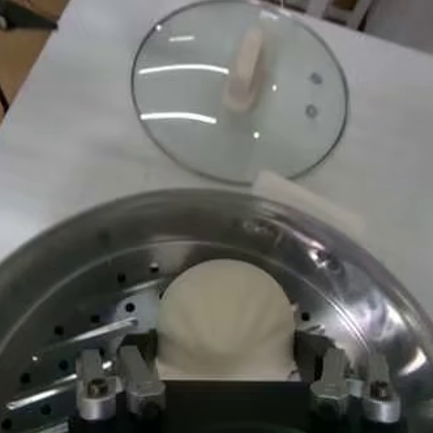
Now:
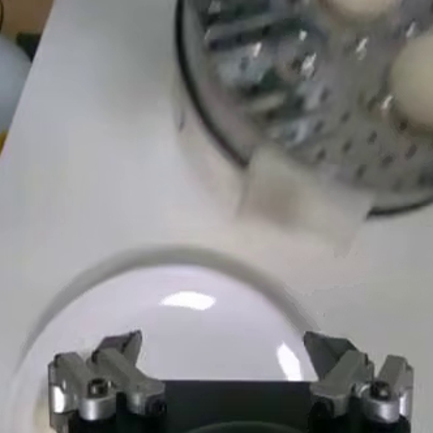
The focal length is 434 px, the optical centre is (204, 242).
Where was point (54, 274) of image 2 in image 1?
out of view
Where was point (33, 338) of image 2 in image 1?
out of view
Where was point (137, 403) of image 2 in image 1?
on the gripper
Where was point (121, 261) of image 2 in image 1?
out of view
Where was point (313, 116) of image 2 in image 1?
out of view
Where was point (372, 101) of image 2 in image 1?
out of view
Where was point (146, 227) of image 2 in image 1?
out of view
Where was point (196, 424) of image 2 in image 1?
on the gripper
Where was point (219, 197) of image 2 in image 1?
out of view
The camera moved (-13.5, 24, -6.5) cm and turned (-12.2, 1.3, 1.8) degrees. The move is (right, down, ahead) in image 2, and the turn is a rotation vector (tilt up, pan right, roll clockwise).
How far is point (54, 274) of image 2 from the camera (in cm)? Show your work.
In image 1: out of view, so can't triangulate
Depth ≈ 44.3 cm
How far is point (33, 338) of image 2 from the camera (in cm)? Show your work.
In image 1: out of view, so can't triangulate
Depth ≈ 43.1 cm
